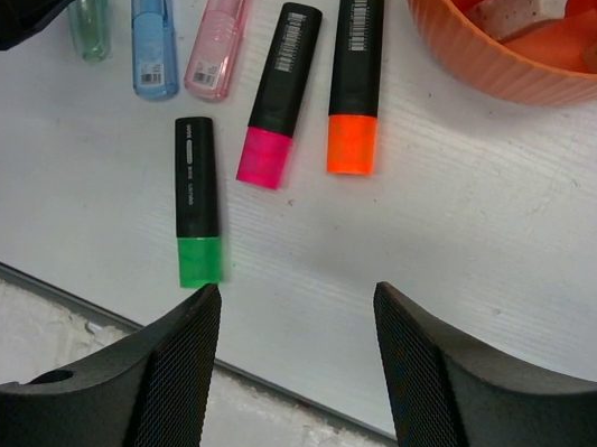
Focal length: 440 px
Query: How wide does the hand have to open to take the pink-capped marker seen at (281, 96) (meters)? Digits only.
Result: 0.026
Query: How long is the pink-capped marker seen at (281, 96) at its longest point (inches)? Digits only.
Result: 4.1
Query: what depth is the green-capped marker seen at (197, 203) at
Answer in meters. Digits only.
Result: 0.267
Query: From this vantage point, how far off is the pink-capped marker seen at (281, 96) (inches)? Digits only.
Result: 9.8
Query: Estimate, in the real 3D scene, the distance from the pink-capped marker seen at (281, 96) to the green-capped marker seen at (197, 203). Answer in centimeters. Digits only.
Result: 8.0
